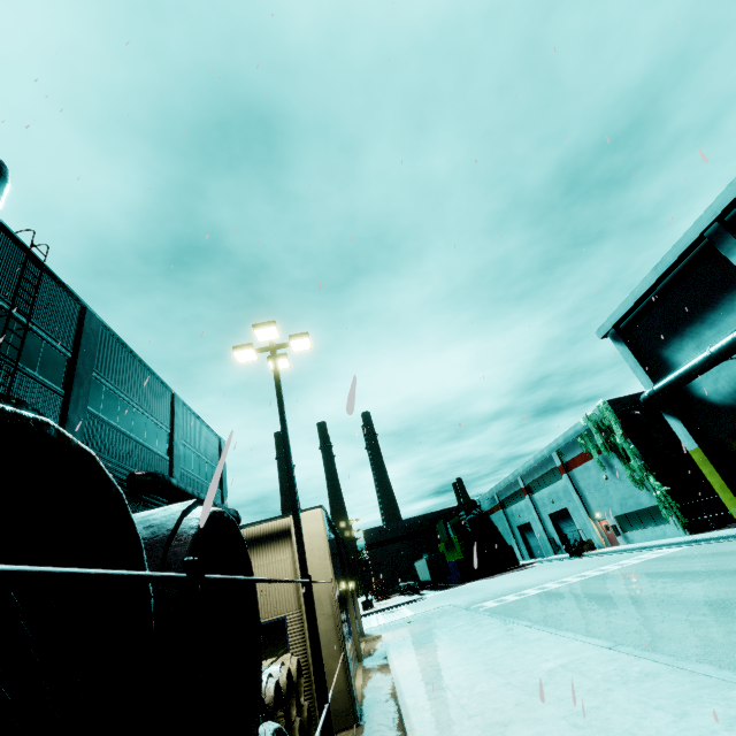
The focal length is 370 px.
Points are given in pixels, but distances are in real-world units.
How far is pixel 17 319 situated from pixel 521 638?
19.0 meters

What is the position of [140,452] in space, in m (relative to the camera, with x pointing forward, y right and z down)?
(17.28, -10.67, 3.97)

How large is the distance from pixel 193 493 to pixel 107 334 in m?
8.95

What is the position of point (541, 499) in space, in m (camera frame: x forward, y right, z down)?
(46.19, 21.72, 16.53)

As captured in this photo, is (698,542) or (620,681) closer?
(620,681)

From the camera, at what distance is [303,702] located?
7.85m

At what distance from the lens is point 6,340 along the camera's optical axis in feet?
35.4

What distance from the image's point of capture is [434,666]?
11320 mm

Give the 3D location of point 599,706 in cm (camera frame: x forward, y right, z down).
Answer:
(610, 384, 562)

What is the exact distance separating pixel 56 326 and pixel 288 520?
11.1m

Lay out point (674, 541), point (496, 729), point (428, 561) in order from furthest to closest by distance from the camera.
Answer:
point (428, 561) → point (674, 541) → point (496, 729)

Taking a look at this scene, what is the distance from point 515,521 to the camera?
54781mm

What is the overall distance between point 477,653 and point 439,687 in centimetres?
270

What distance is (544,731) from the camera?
5805 mm

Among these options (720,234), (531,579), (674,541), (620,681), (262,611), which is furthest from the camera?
(531,579)

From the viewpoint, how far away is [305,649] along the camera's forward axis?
959cm

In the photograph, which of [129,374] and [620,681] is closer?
[620,681]

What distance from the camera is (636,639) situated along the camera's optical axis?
956 cm

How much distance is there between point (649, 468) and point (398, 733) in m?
29.4

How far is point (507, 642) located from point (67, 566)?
545 inches

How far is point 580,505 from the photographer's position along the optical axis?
1503 inches

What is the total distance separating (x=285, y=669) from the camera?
7.09 meters

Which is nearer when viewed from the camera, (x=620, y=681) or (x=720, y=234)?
(x=620, y=681)
